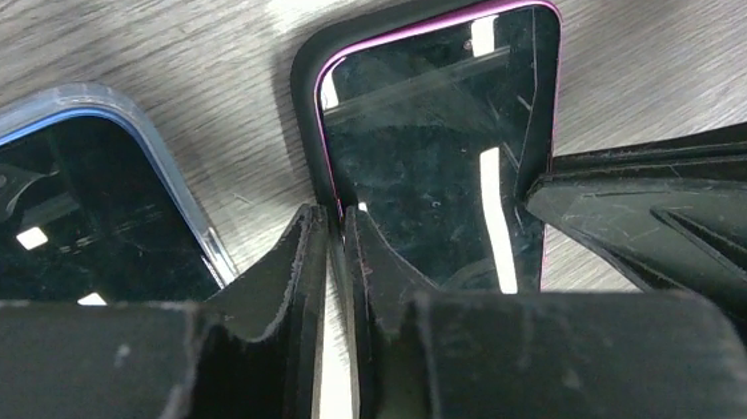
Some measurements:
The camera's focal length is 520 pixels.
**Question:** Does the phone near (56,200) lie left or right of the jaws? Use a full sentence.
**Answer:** With respect to the fingers, the phone near (56,200) is located on the left.

